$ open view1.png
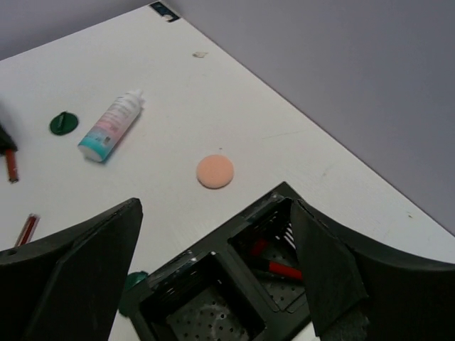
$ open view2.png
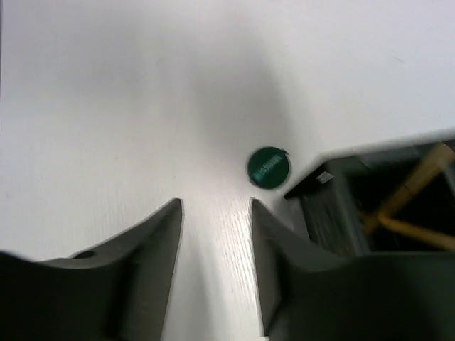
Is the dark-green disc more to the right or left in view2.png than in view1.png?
Right
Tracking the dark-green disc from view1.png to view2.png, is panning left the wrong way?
Yes
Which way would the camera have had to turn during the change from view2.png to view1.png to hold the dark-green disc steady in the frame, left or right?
Left
